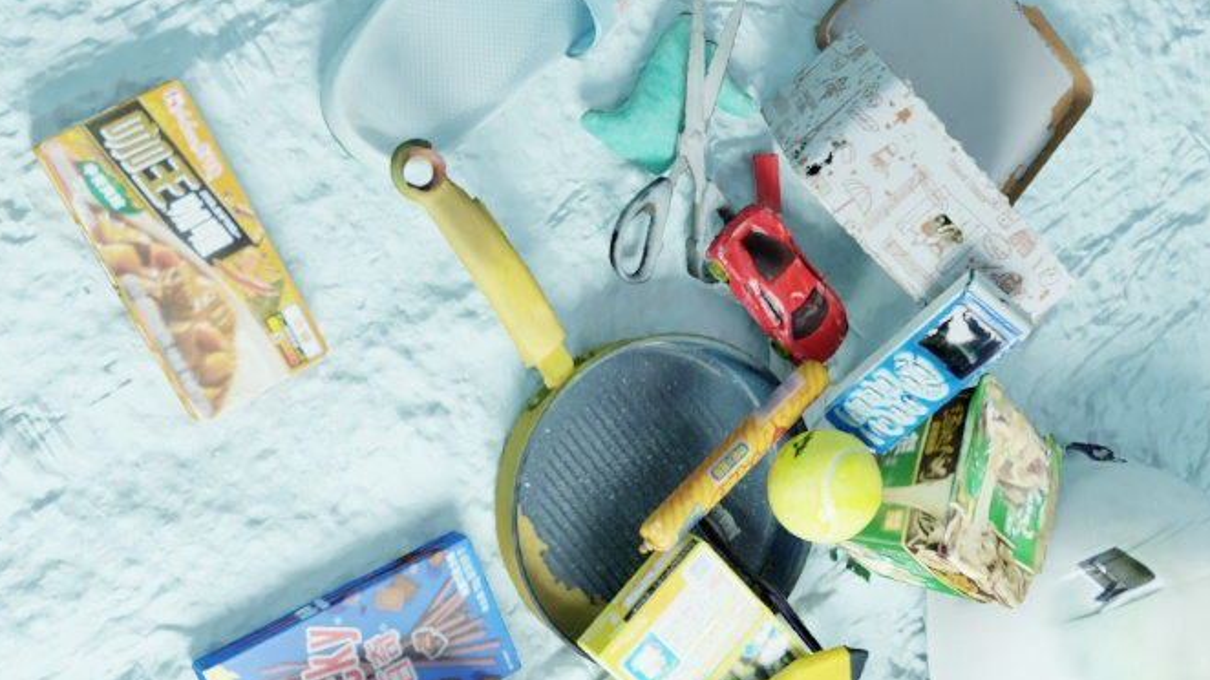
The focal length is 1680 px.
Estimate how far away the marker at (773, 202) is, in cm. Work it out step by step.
Edge pixels: (766, 152), (784, 358)
True size parallel to the image plane ≈ 12.4 cm
Apparent size = √((784 − 766)² + (358 − 152)²) = 207 px
Distance = focal length × true size / apparent size = 1680 × 12.4 / 207 = 100.6 cm
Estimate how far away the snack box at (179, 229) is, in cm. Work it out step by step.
Edge pixels: (104, 112), (262, 391)
True size parallel to the image plane ≈ 15.8 cm
Apparent size = √((262 − 104)² + (391 − 112)²) = 321 px
Distance = focal length × true size / apparent size = 1680 × 15.8 / 321 = 82.7 cm
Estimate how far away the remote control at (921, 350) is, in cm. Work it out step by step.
Edge pixels: (847, 433), (1004, 295)
True size parallel to the image plane ≈ 11.8 cm
Apparent size = √((1004 − 847)² + (433 − 295)²) = 209 px
Distance = focal length × true size / apparent size = 1680 × 11.8 / 209 = 94.9 cm
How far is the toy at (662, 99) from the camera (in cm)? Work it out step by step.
Edge pixels: (620, 156), (725, 74)
True size parallel to the image plane ≈ 7.6 cm
Apparent size = √((725 − 620)² + (156 − 74)²) = 133 px
Distance = focal length × true size / apparent size = 1680 × 7.6 / 133 = 96.0 cm
